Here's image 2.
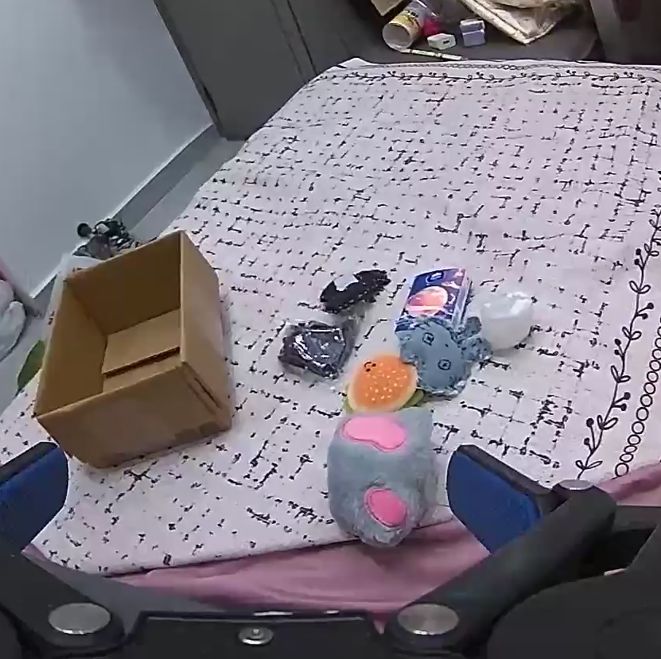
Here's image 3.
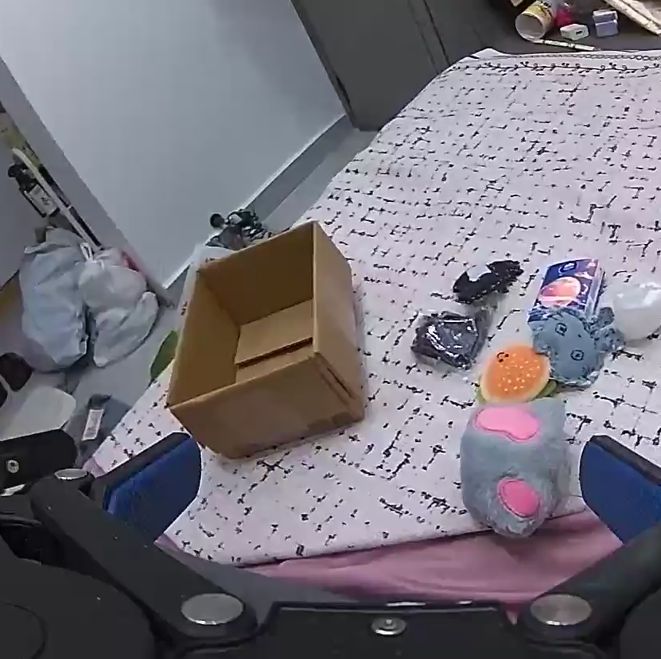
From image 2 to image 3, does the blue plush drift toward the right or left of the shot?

right

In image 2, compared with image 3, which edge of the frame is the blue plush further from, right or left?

right

